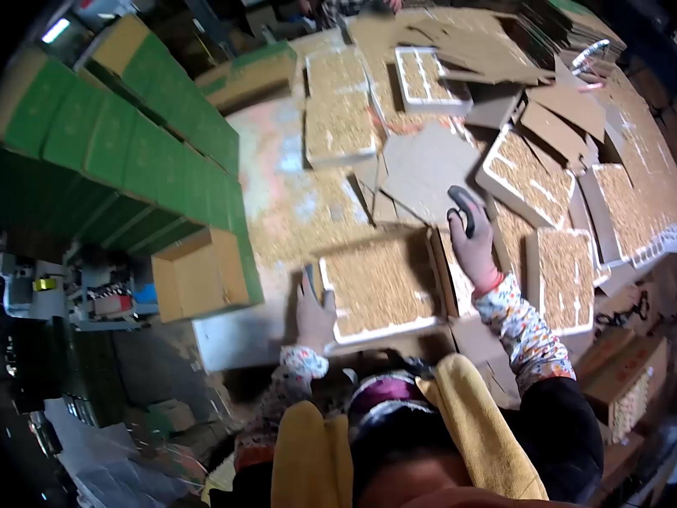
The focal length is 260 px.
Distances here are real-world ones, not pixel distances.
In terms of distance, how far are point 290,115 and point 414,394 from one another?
2.689 feet

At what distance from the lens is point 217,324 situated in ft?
2.291

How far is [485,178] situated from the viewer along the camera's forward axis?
1.792 feet

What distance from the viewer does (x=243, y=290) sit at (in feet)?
1.936

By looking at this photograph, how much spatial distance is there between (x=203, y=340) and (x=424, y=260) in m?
0.675

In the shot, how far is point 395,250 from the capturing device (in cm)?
52.3

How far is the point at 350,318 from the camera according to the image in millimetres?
521

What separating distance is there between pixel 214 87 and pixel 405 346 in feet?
3.381

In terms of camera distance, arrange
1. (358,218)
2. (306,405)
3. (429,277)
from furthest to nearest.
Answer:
1. (358,218)
2. (429,277)
3. (306,405)

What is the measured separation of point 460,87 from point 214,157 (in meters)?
0.684

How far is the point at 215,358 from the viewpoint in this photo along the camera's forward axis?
2.218 feet

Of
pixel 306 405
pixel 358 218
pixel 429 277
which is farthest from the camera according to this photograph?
pixel 358 218

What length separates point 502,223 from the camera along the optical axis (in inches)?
20.95

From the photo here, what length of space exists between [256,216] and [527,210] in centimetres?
73.0

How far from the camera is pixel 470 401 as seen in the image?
0.655 ft

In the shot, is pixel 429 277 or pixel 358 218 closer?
pixel 429 277

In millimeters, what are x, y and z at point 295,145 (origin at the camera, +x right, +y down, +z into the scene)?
(-135, -330, 734)

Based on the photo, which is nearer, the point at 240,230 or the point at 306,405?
the point at 306,405

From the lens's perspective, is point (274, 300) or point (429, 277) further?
point (274, 300)

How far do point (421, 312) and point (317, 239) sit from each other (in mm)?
323

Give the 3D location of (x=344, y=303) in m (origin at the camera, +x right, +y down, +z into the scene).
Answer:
(0.012, 0.101, 0.529)

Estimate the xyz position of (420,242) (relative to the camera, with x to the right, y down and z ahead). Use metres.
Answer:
(0.171, -0.025, 0.524)

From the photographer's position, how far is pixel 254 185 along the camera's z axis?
0.732m
